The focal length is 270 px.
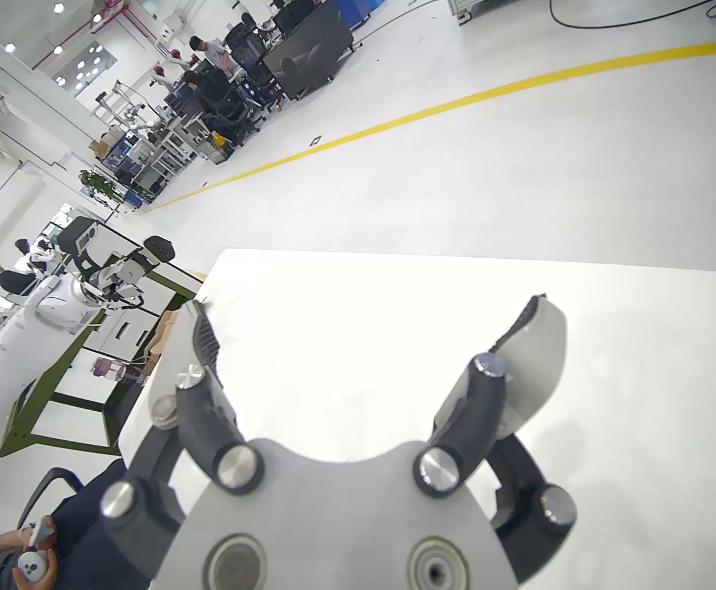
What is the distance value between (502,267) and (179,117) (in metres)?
4.432

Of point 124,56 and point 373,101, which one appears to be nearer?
point 373,101

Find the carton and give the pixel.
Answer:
(163, 336)

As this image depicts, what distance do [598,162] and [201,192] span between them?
390.4 centimetres

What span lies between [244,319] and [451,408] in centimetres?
56.4

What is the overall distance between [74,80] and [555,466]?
7.762m

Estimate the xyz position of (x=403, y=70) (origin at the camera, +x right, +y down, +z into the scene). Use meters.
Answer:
(0.492, -1.843, 2.285)

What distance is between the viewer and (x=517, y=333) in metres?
0.077

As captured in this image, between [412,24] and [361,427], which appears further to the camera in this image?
[412,24]

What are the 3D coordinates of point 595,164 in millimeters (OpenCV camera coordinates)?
(941, -425, 928)

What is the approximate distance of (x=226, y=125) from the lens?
3.290 metres

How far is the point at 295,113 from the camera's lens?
10.674 feet

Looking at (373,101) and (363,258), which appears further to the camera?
(373,101)

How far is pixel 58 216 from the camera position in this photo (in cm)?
389.8

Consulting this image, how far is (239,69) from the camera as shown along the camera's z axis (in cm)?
333.6

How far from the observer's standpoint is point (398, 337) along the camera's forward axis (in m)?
0.354

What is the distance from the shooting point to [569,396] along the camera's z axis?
0.225 metres

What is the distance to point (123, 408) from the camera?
0.934 metres
